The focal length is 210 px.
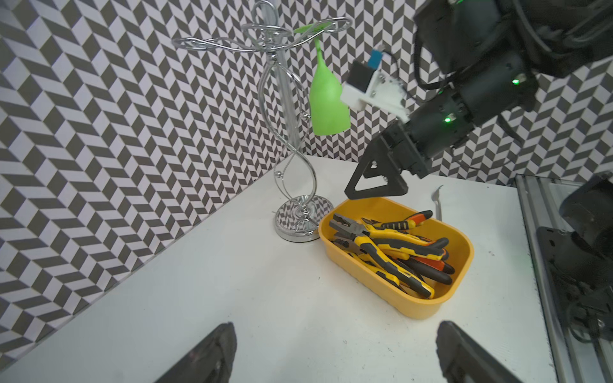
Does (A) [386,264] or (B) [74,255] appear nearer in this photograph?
(A) [386,264]

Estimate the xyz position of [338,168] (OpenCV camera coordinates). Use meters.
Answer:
(0.048, -0.105, 0.676)

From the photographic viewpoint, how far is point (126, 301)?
0.401 meters

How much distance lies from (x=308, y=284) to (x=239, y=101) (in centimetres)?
52.2

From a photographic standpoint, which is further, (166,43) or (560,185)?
(560,185)

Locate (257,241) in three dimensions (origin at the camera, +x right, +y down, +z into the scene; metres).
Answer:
(-0.148, 0.079, 0.476)

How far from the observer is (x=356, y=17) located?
559mm

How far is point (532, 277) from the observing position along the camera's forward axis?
0.347 meters

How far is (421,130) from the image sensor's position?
23.1cm

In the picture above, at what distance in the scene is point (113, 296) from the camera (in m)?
0.412

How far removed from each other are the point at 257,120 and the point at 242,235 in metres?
0.373

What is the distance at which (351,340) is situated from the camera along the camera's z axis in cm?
30.5

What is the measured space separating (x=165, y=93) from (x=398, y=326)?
612 mm

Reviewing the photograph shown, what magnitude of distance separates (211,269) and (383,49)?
0.652 metres

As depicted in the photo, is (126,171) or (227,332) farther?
(126,171)

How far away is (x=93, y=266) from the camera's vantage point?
412 millimetres

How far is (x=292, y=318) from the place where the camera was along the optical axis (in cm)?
33.8
